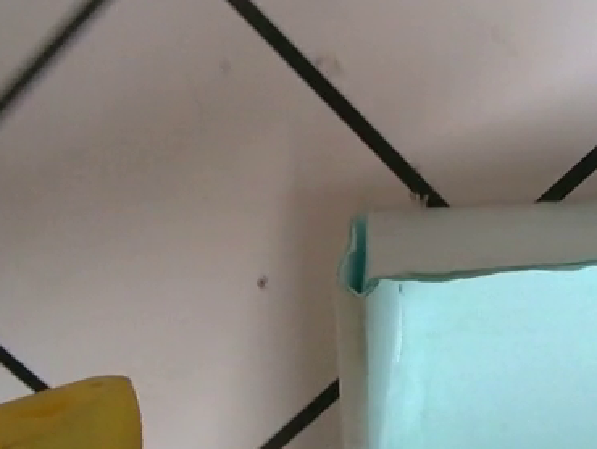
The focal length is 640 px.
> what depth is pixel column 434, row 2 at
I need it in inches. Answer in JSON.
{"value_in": 5.1}
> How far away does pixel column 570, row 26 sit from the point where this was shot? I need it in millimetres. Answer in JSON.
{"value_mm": 129}
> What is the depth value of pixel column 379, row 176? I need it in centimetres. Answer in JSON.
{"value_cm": 14.2}
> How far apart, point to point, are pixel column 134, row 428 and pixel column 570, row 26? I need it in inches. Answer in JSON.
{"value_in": 4.5}
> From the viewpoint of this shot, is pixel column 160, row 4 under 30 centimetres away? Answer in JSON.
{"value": true}
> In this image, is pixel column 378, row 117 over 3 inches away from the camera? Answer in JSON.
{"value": true}
